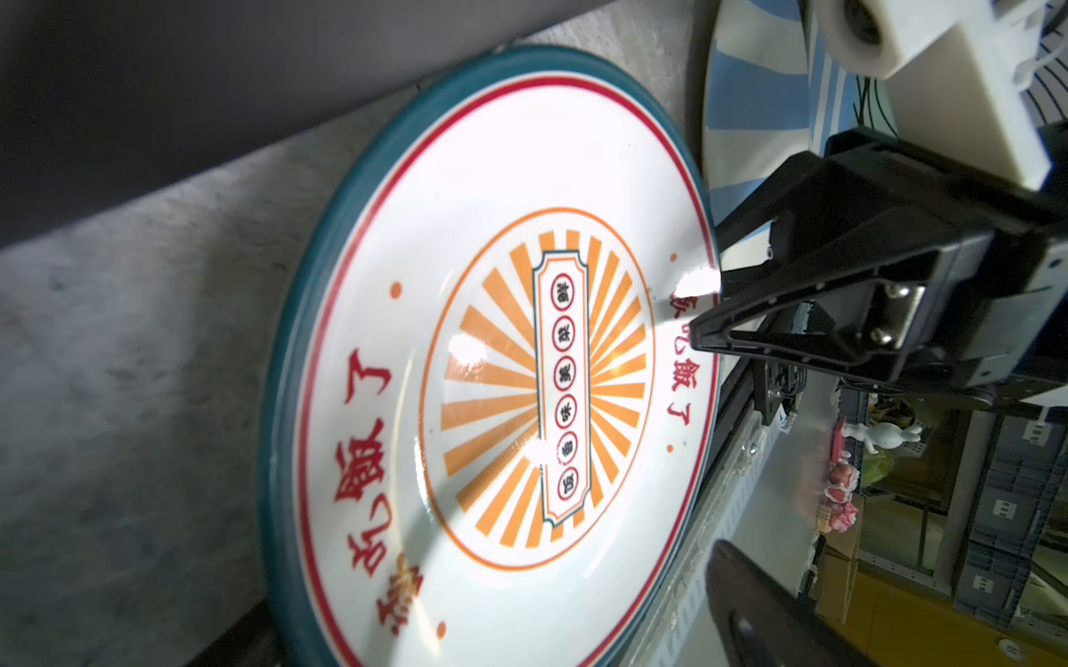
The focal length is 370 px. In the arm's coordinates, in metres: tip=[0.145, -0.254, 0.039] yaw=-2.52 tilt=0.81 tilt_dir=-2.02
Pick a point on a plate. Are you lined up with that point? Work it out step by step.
Plate: pixel (491, 357)
Going straight down, the gripper lands at: (469, 509)
Offset right in the image: about 0.010 m
Offset up in the image: about 0.043 m
Image right, in the arm's axes = (cos(yaw), sin(yaw)) = (cos(-2.52), sin(-2.52)) = (-0.813, -0.582)
Image up, in the arm's axes = (-sin(yaw), cos(yaw)) = (0.582, -0.813)
Move = offset right * image right + offset up * image up = 0.010 * (-0.813, -0.582) + 0.043 * (0.582, -0.813) = (0.017, -0.041) m
Goal = tip + move = (0.145, -0.254) + (0.017, -0.041) = (0.162, -0.295) m
Distance to move = sqrt(0.017^2 + (-0.041)^2) = 0.044 m
Lined up (within 0.02 m)? 0.044 >= 0.02, so no
